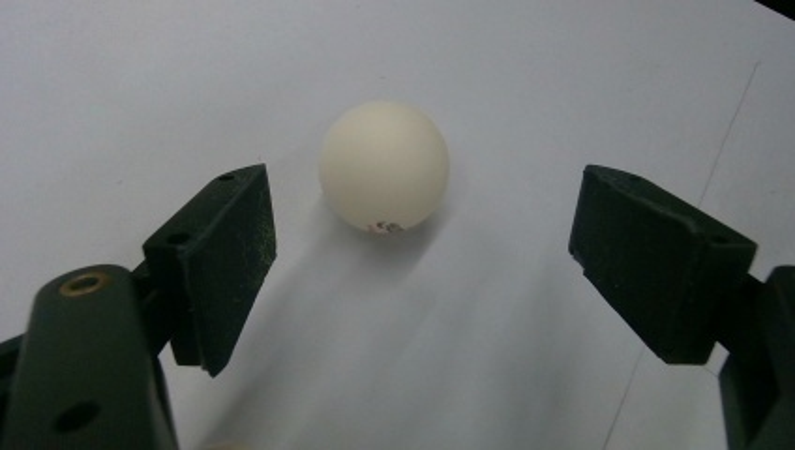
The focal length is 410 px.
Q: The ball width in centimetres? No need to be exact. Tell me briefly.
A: 4 cm wide.
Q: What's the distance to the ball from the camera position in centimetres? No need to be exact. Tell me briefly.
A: About 11 cm from the camera.
